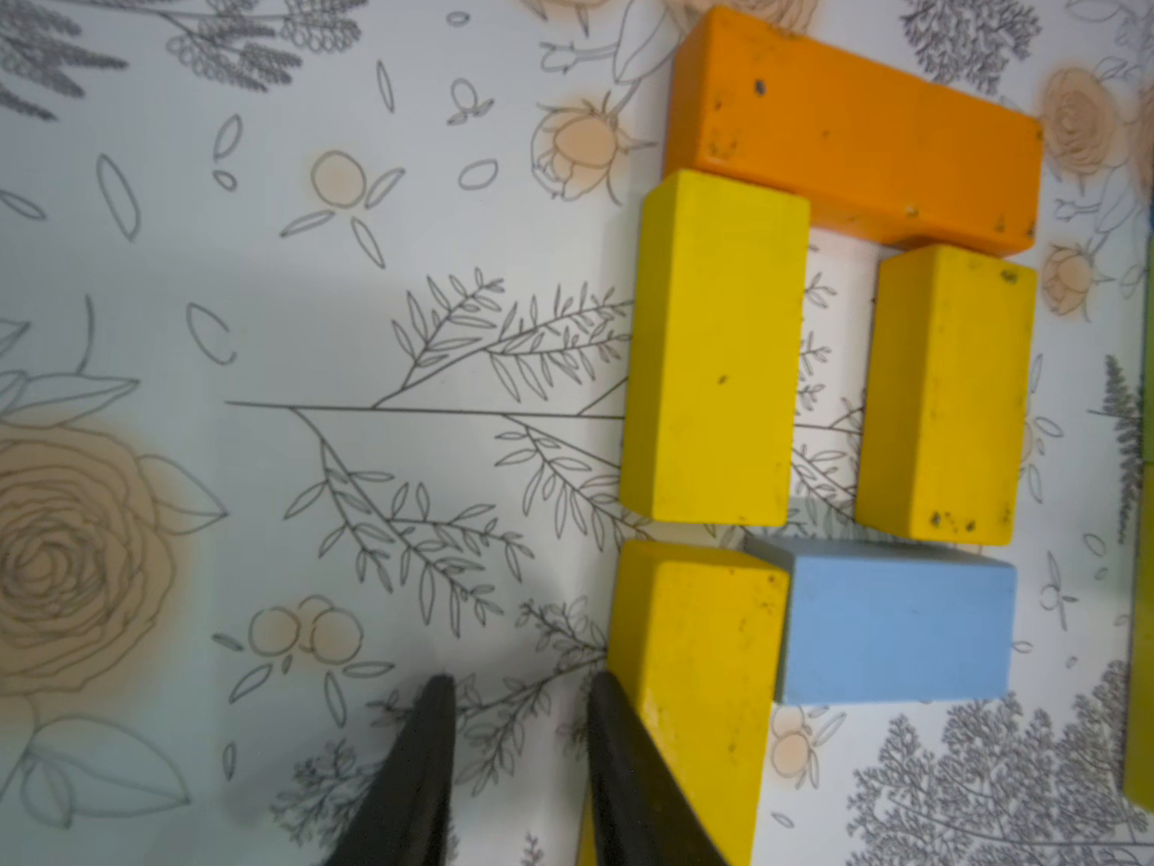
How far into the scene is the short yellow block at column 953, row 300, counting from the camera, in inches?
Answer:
Approx. 4.3 in
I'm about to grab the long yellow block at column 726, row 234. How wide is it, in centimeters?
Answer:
Approx. 3.1 cm
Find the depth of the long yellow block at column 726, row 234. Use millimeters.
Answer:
Approx. 95 mm
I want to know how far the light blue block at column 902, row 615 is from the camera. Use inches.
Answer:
Approx. 4.2 in
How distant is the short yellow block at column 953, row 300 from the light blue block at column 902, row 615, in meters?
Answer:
Approx. 0.063 m
